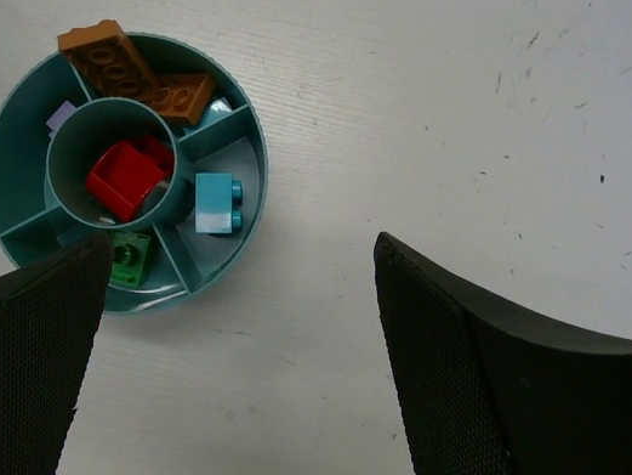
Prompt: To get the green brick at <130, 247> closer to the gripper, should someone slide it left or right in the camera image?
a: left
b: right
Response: b

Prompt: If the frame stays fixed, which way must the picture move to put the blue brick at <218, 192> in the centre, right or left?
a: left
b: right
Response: b

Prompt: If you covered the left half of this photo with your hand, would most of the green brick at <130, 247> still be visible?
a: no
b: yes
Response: a

